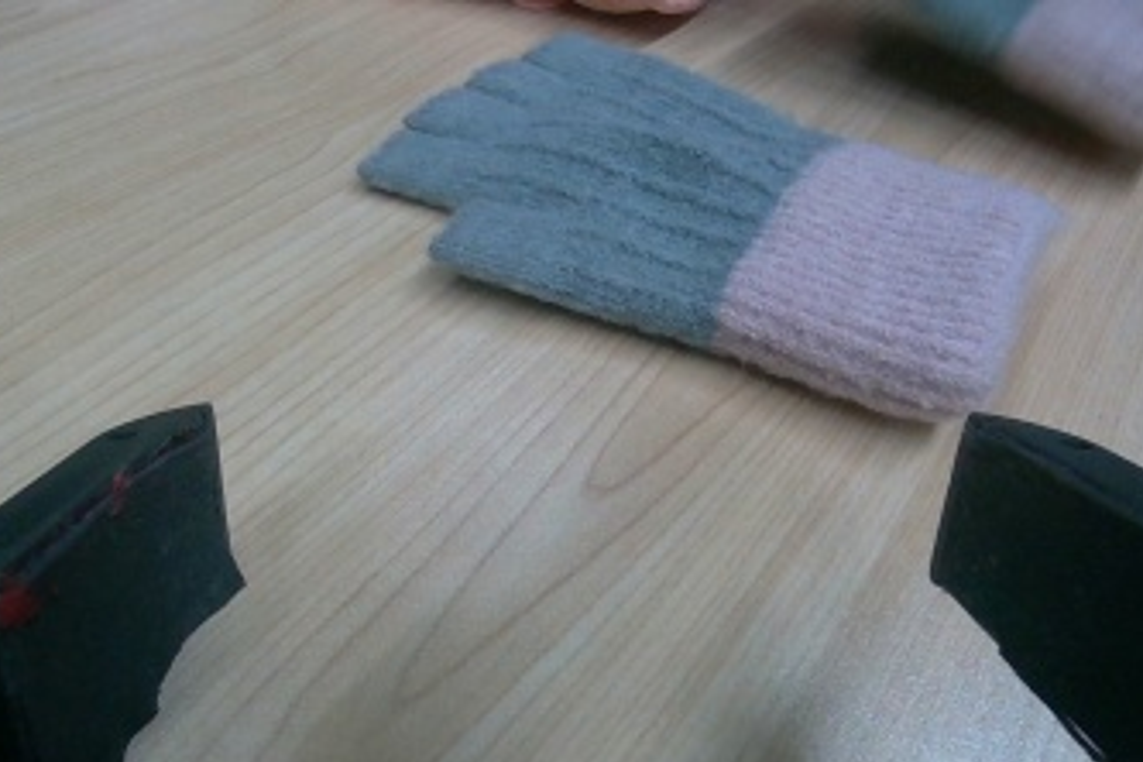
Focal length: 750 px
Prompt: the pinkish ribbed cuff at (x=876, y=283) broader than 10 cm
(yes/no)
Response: No.

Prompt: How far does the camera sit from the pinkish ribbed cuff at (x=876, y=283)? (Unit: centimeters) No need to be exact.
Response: Somewhere near 15 cm.

